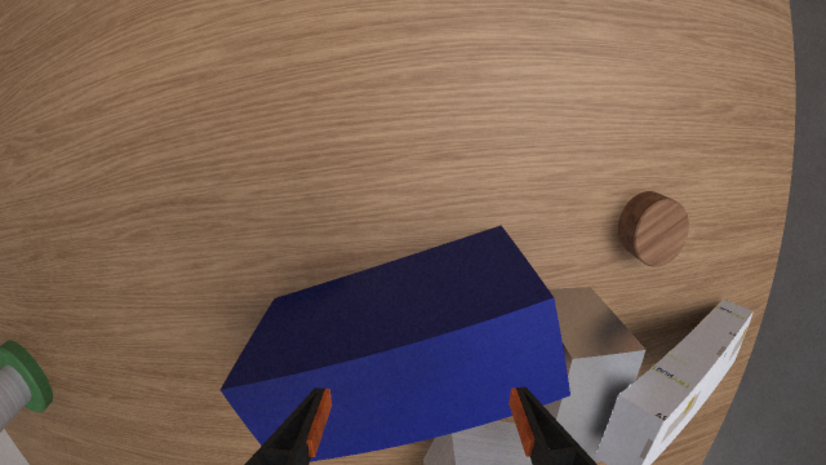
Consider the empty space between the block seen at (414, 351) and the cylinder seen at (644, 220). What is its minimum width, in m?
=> 0.08 m
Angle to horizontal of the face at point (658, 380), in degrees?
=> 90 deg
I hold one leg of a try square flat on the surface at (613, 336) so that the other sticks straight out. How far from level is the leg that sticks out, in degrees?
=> 0 deg
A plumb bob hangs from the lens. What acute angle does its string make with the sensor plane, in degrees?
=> 71 deg
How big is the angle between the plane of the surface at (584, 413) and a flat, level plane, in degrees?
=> 0 deg
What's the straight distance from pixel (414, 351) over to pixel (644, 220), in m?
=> 0.16 m
